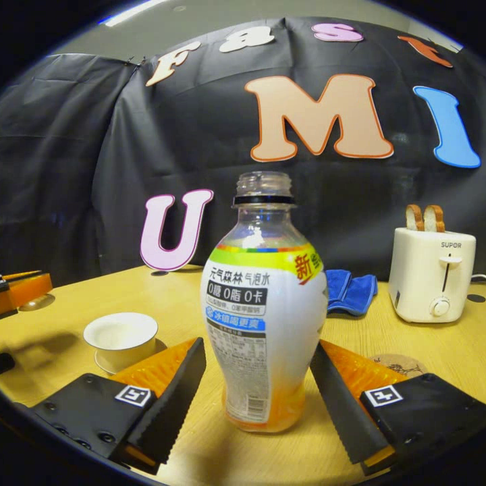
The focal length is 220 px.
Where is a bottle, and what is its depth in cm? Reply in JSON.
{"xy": [264, 310], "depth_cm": 8.3}
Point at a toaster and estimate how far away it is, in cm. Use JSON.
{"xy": [433, 273], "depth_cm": 24.9}
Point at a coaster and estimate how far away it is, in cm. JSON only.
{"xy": [396, 364], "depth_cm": 18.3}
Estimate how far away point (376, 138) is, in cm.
42.9
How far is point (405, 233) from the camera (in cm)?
32.8
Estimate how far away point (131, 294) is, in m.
0.434
